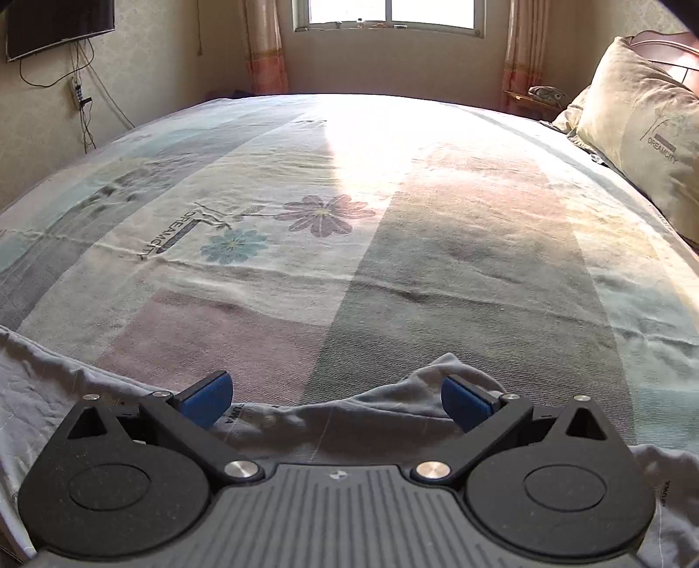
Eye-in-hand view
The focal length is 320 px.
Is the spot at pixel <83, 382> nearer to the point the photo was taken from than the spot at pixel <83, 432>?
nope
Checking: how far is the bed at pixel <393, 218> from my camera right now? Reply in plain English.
Around 35.1 cm.
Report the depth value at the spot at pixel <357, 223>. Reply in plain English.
I'd estimate 34.6 cm.
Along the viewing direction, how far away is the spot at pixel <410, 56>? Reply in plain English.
181.1 cm, roughly.
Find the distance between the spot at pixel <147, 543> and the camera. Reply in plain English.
The spot at pixel <147, 543> sits about 3.2 cm away.
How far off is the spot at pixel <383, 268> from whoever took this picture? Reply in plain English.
28.4 cm, roughly.
